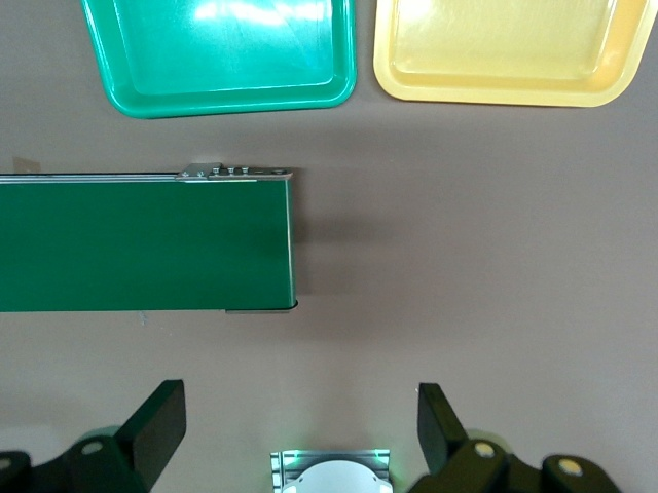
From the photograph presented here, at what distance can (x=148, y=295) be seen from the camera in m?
0.439

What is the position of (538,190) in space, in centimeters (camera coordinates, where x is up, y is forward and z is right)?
(6.9, 47.1, 24.6)

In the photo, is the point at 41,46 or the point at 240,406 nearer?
the point at 41,46

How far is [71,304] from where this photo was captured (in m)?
0.441

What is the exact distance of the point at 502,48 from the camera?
40.6 cm

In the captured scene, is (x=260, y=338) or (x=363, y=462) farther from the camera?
(x=363, y=462)

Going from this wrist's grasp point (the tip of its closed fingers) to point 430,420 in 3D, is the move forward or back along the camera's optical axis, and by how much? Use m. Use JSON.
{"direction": "back", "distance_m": 0.035}

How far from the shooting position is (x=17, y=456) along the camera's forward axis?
108 mm

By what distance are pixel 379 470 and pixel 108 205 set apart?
594 mm

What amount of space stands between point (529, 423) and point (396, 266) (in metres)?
0.373

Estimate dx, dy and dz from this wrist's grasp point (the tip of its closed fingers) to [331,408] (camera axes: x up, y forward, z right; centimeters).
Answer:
(-18.8, 44.8, 1.1)

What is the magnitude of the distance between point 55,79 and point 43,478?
447 mm

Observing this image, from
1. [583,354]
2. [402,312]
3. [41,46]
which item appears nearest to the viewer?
[41,46]

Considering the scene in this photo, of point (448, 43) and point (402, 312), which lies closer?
point (448, 43)

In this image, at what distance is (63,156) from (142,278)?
169 millimetres

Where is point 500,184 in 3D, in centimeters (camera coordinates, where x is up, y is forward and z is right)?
(7.5, 46.7, 19.9)

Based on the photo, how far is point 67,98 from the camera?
0.420 meters

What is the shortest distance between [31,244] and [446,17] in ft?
1.595

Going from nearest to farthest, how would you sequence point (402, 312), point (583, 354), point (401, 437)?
point (402, 312)
point (583, 354)
point (401, 437)

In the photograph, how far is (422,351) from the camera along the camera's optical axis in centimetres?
56.9

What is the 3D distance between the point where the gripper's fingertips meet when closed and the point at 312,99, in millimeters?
324

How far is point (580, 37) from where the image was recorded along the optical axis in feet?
1.323

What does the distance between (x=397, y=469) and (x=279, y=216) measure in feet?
1.705

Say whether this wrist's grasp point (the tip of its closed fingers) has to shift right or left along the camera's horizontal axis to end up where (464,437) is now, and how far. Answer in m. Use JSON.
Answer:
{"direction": "right", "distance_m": 0.050}

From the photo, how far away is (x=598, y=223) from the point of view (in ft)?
1.607

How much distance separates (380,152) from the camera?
1.474 ft

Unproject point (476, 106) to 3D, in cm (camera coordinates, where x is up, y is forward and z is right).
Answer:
(15.4, 43.0, 15.7)
